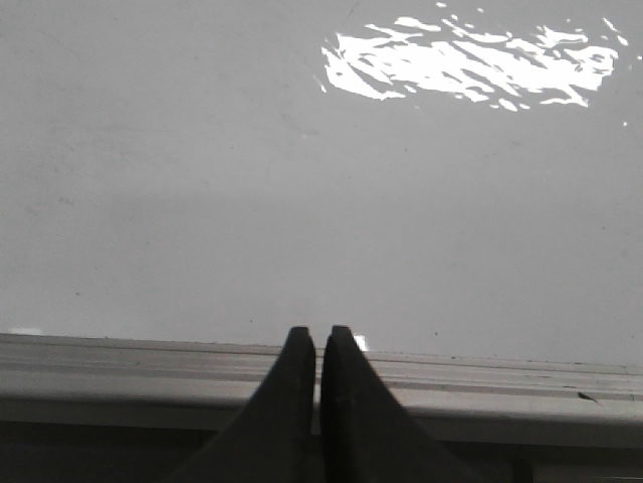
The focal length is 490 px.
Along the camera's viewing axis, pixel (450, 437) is 7 in out.
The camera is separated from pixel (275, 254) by 7 in.
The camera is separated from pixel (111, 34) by 7 in.
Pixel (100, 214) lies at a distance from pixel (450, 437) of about 6 in.
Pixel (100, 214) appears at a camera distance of 7 in.
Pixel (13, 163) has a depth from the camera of 7 in.
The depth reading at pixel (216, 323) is 7 in.
